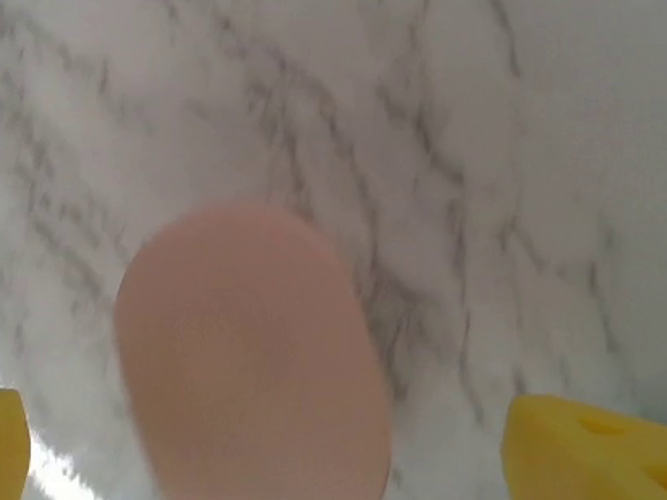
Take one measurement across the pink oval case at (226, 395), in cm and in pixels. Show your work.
Physical size ≈ 4.1 cm
Opposite edges: (137, 425), (373, 346)
Apparent size = √((373 − 137)² + (425 − 346)²) = 249 px
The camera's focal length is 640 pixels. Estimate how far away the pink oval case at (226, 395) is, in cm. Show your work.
Depth = focal length × physical size ÷ apparent size = 640 × 4.1 ÷ 249 = 10.5 cm
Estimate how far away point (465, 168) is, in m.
0.118
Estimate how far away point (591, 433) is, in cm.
7.6
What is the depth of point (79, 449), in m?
0.131
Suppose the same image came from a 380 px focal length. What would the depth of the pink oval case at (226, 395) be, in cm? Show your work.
Depth = focal length × physical size ÷ apparent size = 380 × 4.1 ÷ 249 = 6.3 cm
